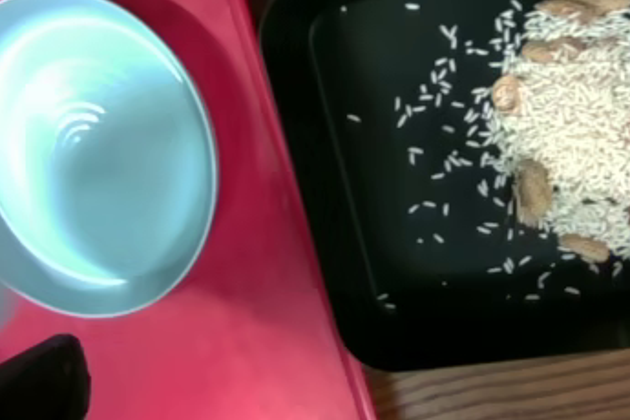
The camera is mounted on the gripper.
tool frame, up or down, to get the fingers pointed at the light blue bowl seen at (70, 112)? Down
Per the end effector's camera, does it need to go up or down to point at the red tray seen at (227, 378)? Down
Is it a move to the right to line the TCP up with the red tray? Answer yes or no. No
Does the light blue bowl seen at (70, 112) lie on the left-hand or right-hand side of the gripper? Left
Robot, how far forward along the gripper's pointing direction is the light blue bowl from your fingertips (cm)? 24.4 cm
